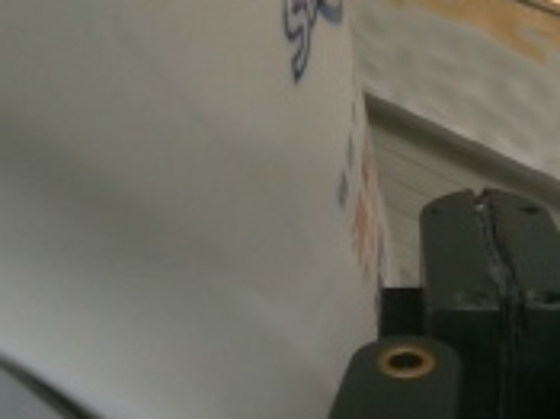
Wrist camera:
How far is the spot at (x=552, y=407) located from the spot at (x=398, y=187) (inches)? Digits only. 7.0
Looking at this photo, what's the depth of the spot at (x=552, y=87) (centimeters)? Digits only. 20.5
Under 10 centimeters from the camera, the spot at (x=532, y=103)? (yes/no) No.
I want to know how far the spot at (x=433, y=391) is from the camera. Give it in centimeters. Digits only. 6.5
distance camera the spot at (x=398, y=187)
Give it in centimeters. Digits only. 24.9
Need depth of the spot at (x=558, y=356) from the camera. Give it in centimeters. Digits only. 7.5
